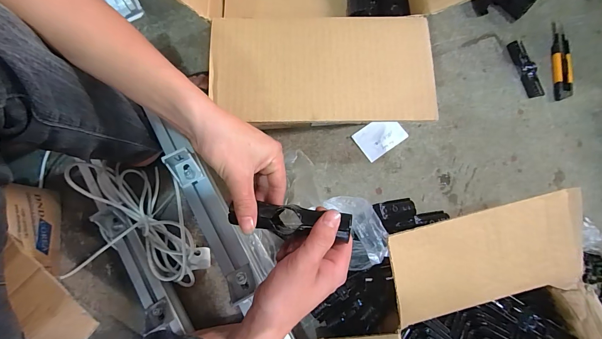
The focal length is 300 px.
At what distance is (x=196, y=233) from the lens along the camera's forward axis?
572mm

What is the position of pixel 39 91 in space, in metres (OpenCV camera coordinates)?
(-0.213, -0.064, 0.248)

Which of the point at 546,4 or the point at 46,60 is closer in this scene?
the point at 46,60

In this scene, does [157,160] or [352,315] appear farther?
[157,160]

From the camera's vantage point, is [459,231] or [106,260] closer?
[459,231]

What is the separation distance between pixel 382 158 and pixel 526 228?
0.267 m

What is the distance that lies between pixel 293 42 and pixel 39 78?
0.812 ft

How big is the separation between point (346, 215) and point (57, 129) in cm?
29.0

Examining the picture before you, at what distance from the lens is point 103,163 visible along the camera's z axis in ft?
1.820

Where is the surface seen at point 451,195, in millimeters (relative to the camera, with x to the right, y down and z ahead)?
(291, 50, 592)

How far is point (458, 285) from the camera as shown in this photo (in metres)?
0.403

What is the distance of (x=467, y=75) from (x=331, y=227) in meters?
0.557

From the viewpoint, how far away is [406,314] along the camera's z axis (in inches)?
15.74

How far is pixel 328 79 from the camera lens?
35.2cm

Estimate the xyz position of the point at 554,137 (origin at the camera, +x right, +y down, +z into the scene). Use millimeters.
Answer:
(514, -65, 620)

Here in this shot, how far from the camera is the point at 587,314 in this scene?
0.437m

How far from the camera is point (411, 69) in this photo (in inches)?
14.02

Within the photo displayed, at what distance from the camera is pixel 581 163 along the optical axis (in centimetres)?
60.5

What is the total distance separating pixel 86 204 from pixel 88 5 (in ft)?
1.450

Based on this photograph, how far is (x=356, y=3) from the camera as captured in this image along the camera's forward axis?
46.1 centimetres

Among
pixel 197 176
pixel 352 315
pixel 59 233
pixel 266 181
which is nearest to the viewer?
pixel 266 181

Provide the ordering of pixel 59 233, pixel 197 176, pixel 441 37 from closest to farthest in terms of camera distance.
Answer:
pixel 197 176 → pixel 59 233 → pixel 441 37

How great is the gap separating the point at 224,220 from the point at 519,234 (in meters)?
0.399
